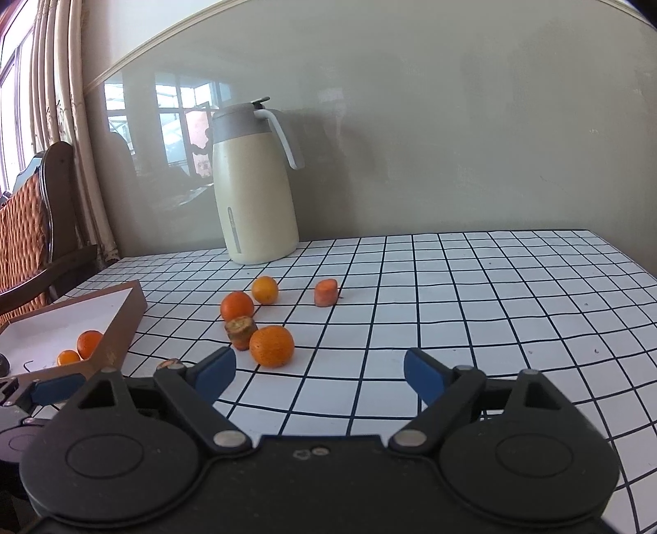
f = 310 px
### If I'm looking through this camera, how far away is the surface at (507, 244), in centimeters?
Maybe 43.2 centimeters.

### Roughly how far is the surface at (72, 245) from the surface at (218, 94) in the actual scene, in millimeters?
Looks like 592 millimeters.

